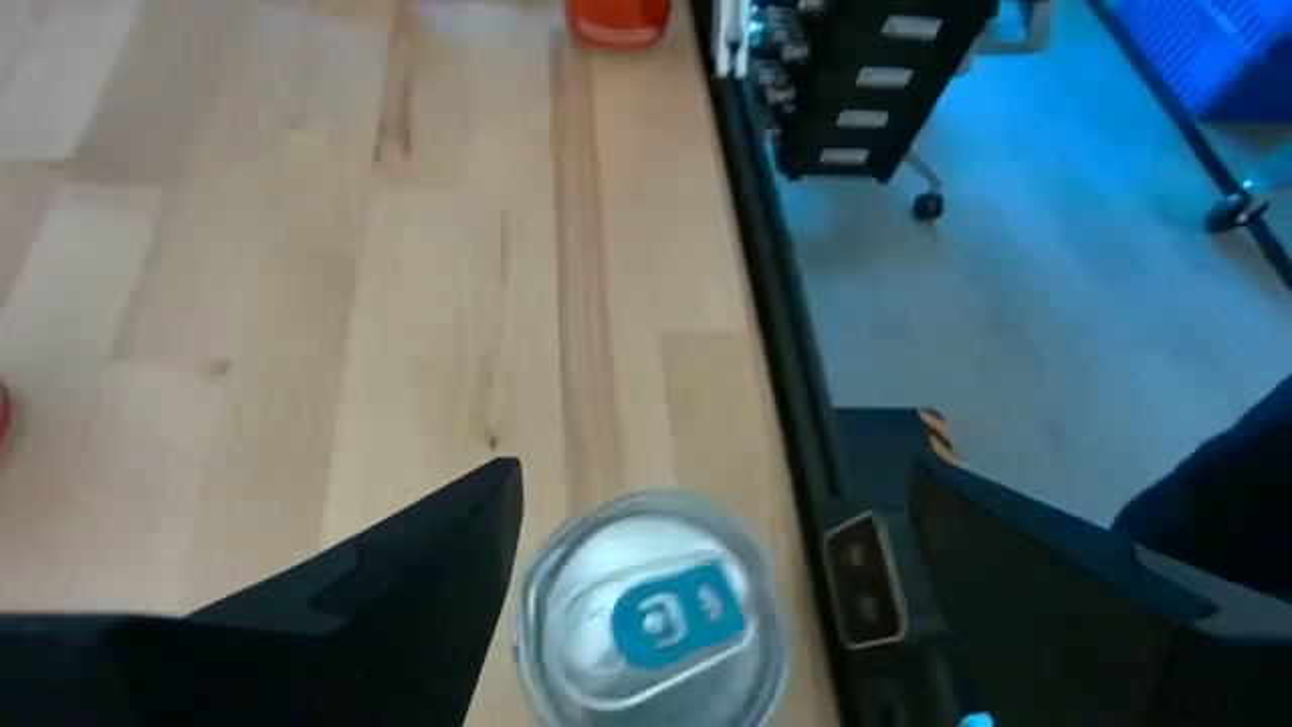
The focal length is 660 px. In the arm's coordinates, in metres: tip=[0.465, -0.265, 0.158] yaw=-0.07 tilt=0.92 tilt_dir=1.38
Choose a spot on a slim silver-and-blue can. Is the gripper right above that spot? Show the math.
Slim silver-and-blue can: pixel (647, 610)
Going straight down, the gripper lands at: (683, 532)
Error right in the picture ~ -0.008 m
Error up in the picture ~ -0.015 m
Picture right, in the arm's axes = (cos(yaw), sin(yaw)) = (cos(-0.07), sin(-0.07)) = (0.998, -0.070)
Picture up, in the arm's axes = (-sin(yaw), cos(yaw)) = (0.070, 0.998)
Move = error right * picture right + error up * picture up = -0.008 * (0.998, -0.070) + (-0.015) * (0.070, 0.998) = (-0.009, -0.014) m
New position = tip + move = (0.465, -0.265) + (-0.009, -0.014) = (0.456, -0.279) m
Length of the move = sqrt((-0.009)**2 + (-0.014)**2) = 0.017 m
Lined up (within 0.02 m)? 0.017 < 0.02, so yes
